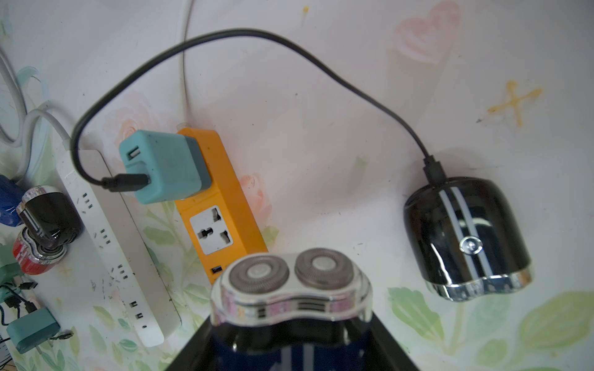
How far back from the lens is the blue electric shaver at [291, 289]?
approx. 6.4 cm

Which one's further back, the black shaver at [463, 237] or pixel [331, 311]?
the black shaver at [463, 237]

Along the viewing direction, how far away is the teal adapter at [161, 169]?
approx. 13.0 cm

Could you work out the distance between the black shaver at [463, 237] and the blue electric shaver at [291, 289]?
approx. 11.9 cm

Depth reading at the white strip at [118, 256]?
approx. 23.1 cm

What's the straight distance from the orange power strip at [222, 206] over to pixel [533, 70]?
approx. 22.4 cm

